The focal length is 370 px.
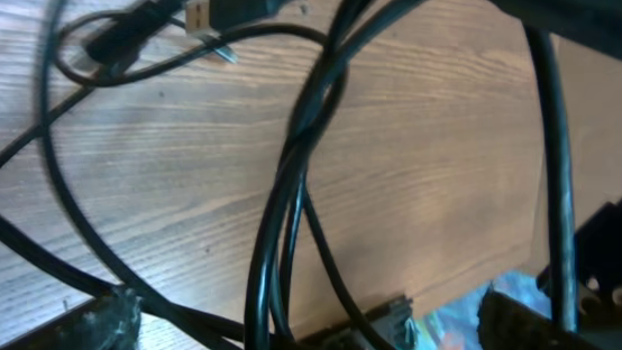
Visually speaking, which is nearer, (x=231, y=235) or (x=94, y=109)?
(x=94, y=109)

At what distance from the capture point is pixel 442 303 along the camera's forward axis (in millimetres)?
631

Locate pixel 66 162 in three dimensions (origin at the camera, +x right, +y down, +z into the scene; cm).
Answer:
(-19.3, -1.0, 28.9)

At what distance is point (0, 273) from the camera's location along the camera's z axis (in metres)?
0.278

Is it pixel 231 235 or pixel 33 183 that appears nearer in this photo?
pixel 33 183

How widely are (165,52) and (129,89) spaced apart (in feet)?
0.144

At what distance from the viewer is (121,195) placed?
1.035ft

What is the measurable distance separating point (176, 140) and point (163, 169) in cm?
2.9

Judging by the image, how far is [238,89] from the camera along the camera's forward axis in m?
0.355

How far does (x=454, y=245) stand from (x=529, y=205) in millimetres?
253

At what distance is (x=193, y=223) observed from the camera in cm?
35.6

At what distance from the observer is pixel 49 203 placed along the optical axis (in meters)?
0.287

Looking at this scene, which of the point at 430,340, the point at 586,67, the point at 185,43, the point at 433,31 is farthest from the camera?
the point at 430,340

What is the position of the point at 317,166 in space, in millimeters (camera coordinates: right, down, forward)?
(7, -10, 427)

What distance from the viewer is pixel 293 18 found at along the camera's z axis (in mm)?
374

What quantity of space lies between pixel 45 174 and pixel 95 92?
74 mm

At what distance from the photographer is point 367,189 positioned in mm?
478
